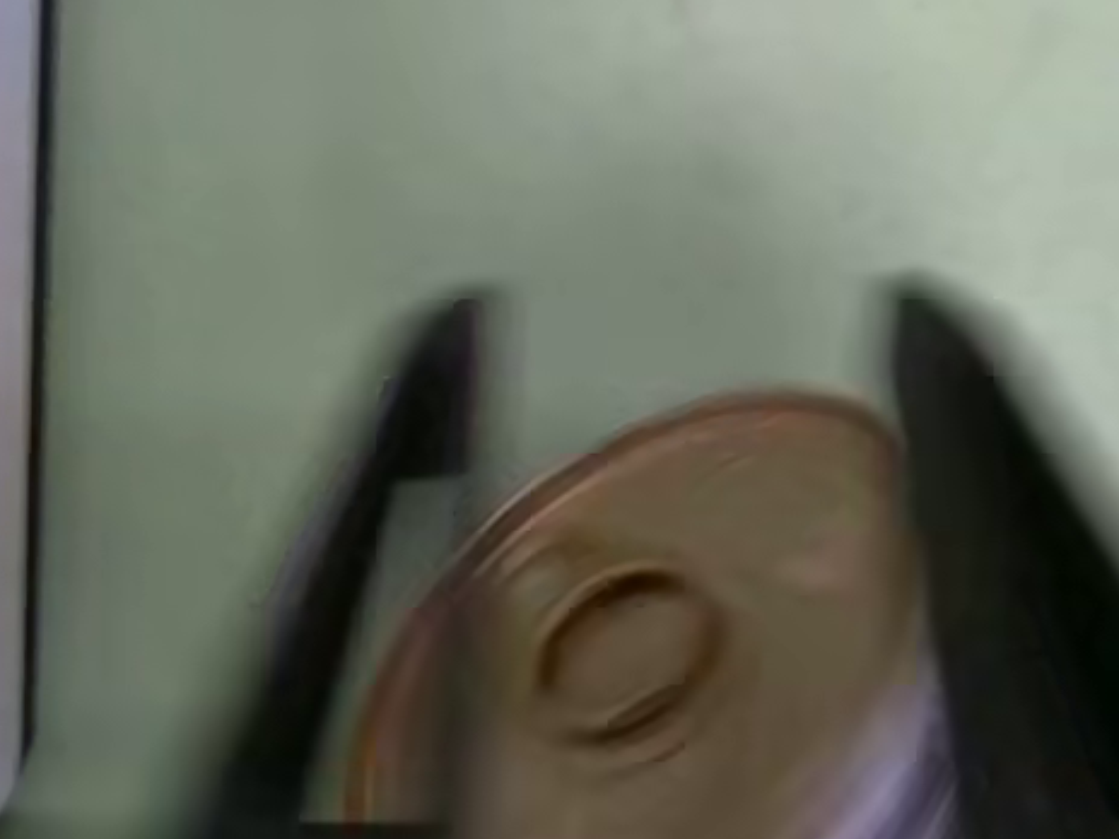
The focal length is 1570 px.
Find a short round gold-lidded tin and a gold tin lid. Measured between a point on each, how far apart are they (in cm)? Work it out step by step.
Short round gold-lidded tin: at (707, 820), depth ~ 11.7 cm
Gold tin lid: at (686, 584), depth ~ 12.4 cm
Offset across the image ~ 1.7 cm
Depth offset = 12.4 - 11.7 = 0.7 cm
Straight-line distance = sqrt(offset across the image**2 + depth offset**2) = sqrt(1.7**2 + 0.7**2) = 1.8 cm
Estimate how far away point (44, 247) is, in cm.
20.1
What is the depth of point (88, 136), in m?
0.200
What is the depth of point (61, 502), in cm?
20.1
